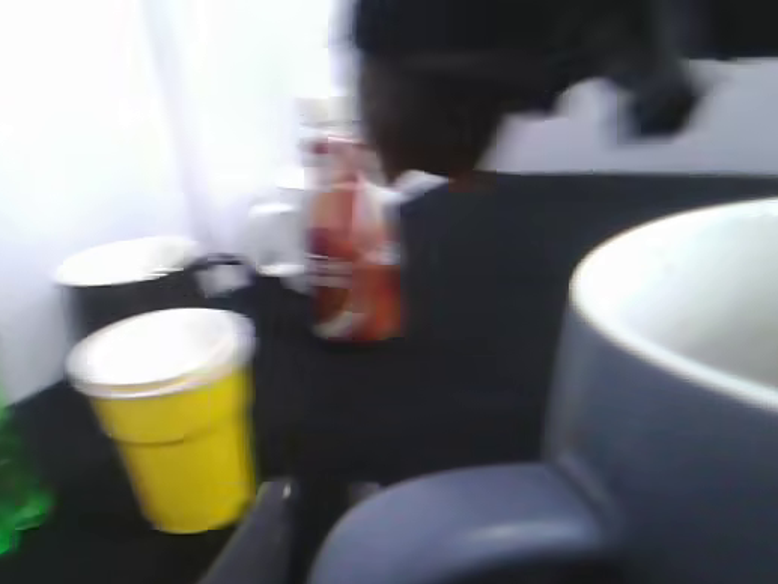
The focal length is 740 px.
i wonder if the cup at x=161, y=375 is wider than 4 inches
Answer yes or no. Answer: no
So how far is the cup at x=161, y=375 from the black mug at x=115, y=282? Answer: That's roughly 5.1 inches.
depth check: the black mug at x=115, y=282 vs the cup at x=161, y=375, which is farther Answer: The black mug is the more distant one.
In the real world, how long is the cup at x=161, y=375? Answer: Approximately 4.0 inches.
